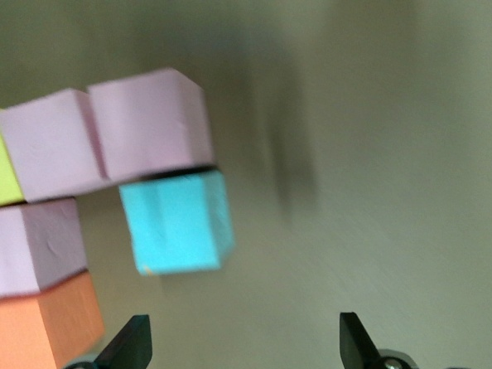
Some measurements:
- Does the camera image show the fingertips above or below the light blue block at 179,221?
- In the camera image, the fingertips are below the light blue block at 179,221.
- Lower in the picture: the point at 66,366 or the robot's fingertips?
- In the picture, the point at 66,366 appears lower than the robot's fingertips.
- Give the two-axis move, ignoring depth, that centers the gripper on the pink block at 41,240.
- I'd say 15.9 cm to the left and 2.1 cm up.
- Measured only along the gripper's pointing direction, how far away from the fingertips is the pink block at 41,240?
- 8.1 cm.
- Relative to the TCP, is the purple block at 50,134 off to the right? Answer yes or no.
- No
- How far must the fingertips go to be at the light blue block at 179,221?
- Around 8.1 cm, I'd say.
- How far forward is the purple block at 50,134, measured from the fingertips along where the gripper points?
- About 6.2 cm along the axis.
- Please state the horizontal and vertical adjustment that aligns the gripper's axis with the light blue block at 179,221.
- To line the gripper up with the light blue block at 179,221 in its own frame, it should move 4.7 cm to the left and 4.0 cm up.
